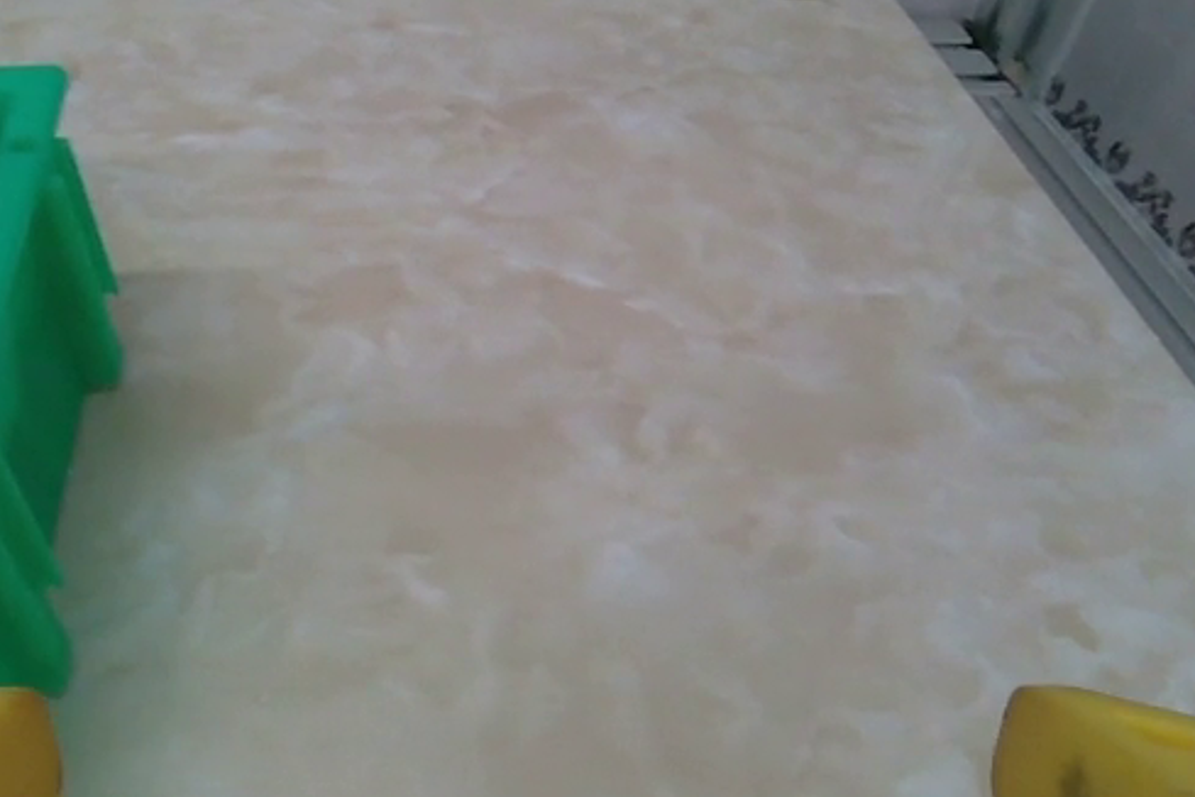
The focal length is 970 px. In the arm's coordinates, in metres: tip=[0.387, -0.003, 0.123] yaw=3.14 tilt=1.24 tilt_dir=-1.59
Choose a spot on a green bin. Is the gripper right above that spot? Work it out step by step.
Green bin: pixel (10, 392)
Going straight down, the gripper lands: below the picture
Offset right in the picture ≈ -0.104 m
Offset up in the picture ≈ 0.096 m
Picture right, in the arm's axes = (cos(yaw), sin(yaw)) = (cos(3.14), sin(3.14)) = (-1.000, 0.002)
Picture up, in the arm's axes = (-sin(yaw), cos(yaw)) = (-0.002, -1.000)
Move = offset right × picture right + offset up × picture up = -0.104 × (-1.000, 0.002) + 0.096 × (-0.002, -1.000) = (0.104, -0.096) m
Goal = tip + move = (0.387, -0.003) + (0.104, -0.096) = (0.491, -0.099) m
Length of the move = √(0.104² + (-0.096)²) = 0.142 m
Lined up (within 0.02 m)? 0.142 ≥ 0.02, so no
